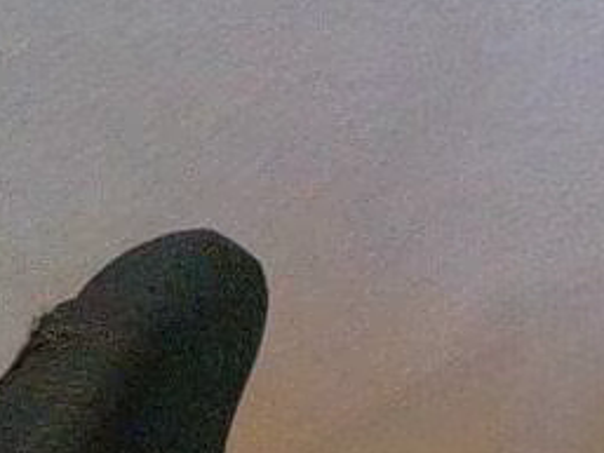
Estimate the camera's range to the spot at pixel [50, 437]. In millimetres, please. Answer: 69 millimetres
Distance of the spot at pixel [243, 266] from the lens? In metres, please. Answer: 0.101 metres
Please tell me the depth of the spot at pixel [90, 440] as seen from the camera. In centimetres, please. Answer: 6.9 centimetres
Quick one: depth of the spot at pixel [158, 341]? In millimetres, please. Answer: 79 millimetres
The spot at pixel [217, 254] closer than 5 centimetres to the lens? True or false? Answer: false
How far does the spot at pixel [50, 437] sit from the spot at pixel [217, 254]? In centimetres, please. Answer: 3.1 centimetres
